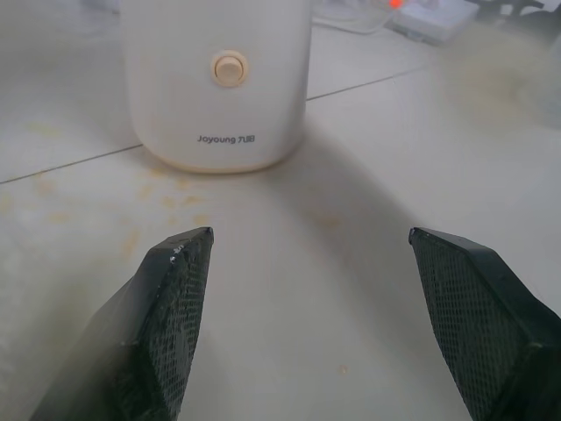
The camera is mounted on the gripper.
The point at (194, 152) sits 0.231 metres from the camera.
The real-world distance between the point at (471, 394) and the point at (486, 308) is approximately 0.020 metres.
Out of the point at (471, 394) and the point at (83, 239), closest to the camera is the point at (471, 394).
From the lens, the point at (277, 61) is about 0.209 metres away.
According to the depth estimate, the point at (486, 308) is 0.066 metres from the camera.
